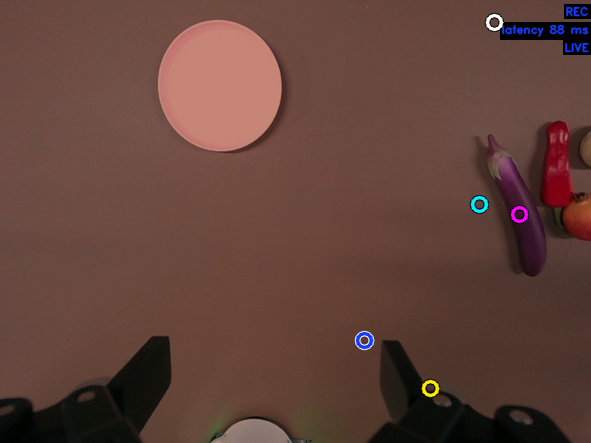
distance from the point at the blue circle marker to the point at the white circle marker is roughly five hundred sixty-seven millimetres
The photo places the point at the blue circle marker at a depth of six hundred fifty-five millimetres.
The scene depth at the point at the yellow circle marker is six hundred sixty-eight millimetres.
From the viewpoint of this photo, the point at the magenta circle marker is five hundred eighty millimetres away.
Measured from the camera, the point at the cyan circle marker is six hundred six millimetres away.
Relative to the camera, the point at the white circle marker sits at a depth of five hundred fifty-three millimetres.
